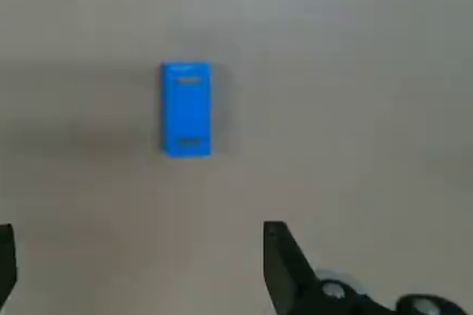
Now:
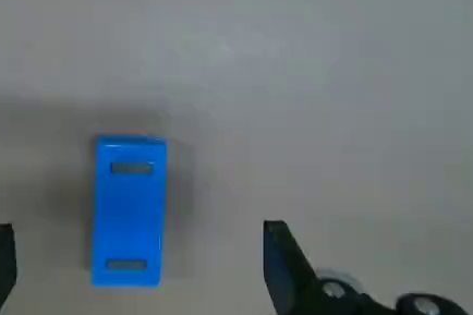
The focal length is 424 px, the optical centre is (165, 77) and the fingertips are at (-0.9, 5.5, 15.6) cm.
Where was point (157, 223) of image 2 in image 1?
[208, 116]
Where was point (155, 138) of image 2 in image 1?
[202, 63]
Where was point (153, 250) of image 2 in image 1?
[206, 133]
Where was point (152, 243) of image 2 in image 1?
[205, 129]
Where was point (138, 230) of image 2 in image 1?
[196, 122]
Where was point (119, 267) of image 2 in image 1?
[184, 144]
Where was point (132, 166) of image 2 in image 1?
[188, 80]
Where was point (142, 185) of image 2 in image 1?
[196, 92]
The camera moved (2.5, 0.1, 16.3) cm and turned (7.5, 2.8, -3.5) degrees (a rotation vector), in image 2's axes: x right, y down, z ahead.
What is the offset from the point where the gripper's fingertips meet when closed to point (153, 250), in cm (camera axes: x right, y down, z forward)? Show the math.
In image 1: (206, 133)
Lens distortion: small
Corrected for the turn = (206, 133) rotated by (-7.5, -2.8, 3.5) degrees = (181, 192)
Shift in y = 192 − 250 = -58 px
Pixels from centre = 192 − 77 = 115 px
Depth = (focal length × move down − pixels from centre × move ahead) ÷ shift = (424 × 0.1 − 115 × 16.3) ÷ (-58) = (42.4 − 1874.5) ÷ (-58) = -1832.1 ÷ (-58) = 31.6 cm
Right of the camera ≈ -1.0 cm
Down from the camera ≈ 13.0 cm
Offset = (right, down, depth) − fingertips = (-1.0, 13.0, 31.6) − (-0.9, 5.5, 15.6) = (-0.1, 7.5, 16.0) cm
If I closed now, would that point be between the fingertips? no
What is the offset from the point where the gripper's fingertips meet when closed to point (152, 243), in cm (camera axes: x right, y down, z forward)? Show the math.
In image 1: (205, 129)
Lens distortion: small
Corrected for the turn = (205, 129) rotated by (-7.5, -2.8, 3.5) degrees = (180, 188)
Shift in y = 188 − 243 = -55 px
Pixels from centre = 188 − 77 = 111 px
Depth = (focal length × move down − pixels from centre × move ahead) ÷ shift = (424 × 0.1 − 111 × 16.3) ÷ (-55) = (42.4 − 1809.3) ÷ (-55) = -1766.9 ÷ (-55) = 32.1 cm
Right of the camera = (x − centre x) × depth ÷ focal length = (152 − 165) × 32.1 ÷ 424 = -1.0 cm
Down from the camera = (y − centre y) × depth ÷ focal length = (243 − 77) × 32.1 ÷ 424 = 12.6 cm
Offset = (right, down, depth) − fingertips = (-1.0, 12.6, 32.1) − (-0.9, 5.5, 15.6) = (-0.1, 7.1, 16.5) cm
If I closed now, would that point be between the fingertips? no
